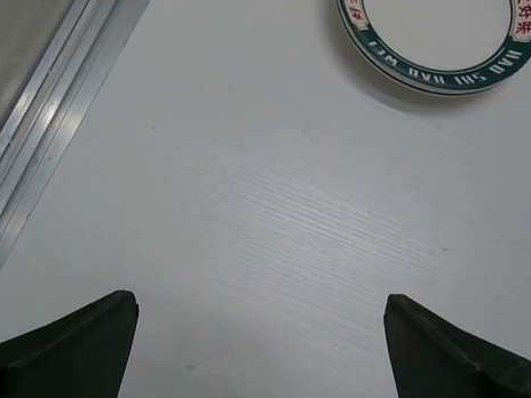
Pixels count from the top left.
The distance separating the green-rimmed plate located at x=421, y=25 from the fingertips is 14 in.
